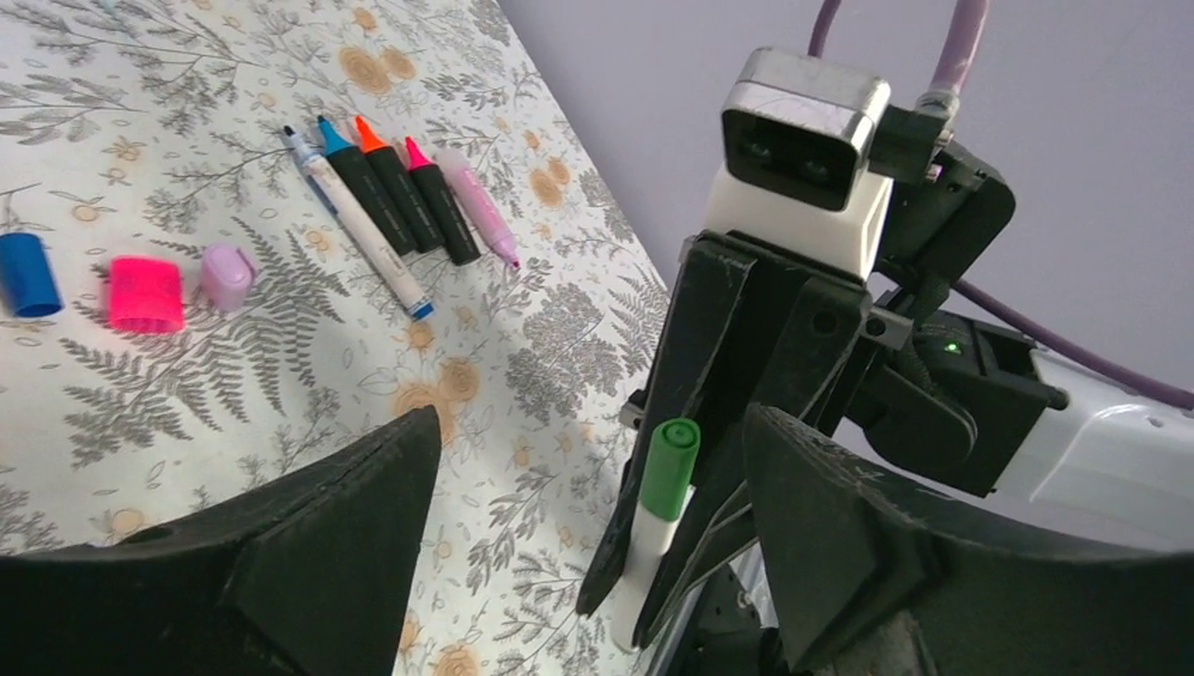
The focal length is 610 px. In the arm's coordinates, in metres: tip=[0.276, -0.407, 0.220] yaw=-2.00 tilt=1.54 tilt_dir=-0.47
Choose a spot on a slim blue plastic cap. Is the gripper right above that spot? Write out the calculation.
Slim blue plastic cap: at (31, 271)
Going straight down, the gripper lands at: (243, 580)
Offset right in the image ≈ -0.119 m
Offset up in the image ≈ 0.090 m
Image right, in the arm's axes = (cos(yaw), sin(yaw)) = (cos(-2.00), sin(-2.00)) = (-0.416, -0.909)
Image up, in the arm's axes = (-sin(yaw), cos(yaw)) = (0.909, -0.416)
Move = offset right × image right + offset up × image up = -0.119 × (-0.416, -0.909) + 0.090 × (0.909, -0.416) = (0.131, 0.071) m
New position = tip + move = (0.276, -0.407) + (0.131, 0.071) = (0.407, -0.336) m
Length of the move = √(0.131² + 0.071²) = 0.149 m
Lined up (within 0.02 m)? 0.149 ≥ 0.02, so no
